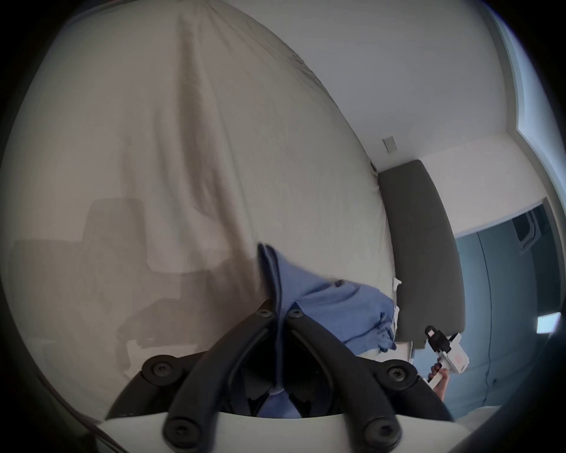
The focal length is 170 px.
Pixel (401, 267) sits 979 mm from the camera.
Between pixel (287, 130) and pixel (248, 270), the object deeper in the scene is pixel (287, 130).
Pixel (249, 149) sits 202 mm from the camera.
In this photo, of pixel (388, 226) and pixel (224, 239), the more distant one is pixel (388, 226).
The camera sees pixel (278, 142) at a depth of 260 mm.
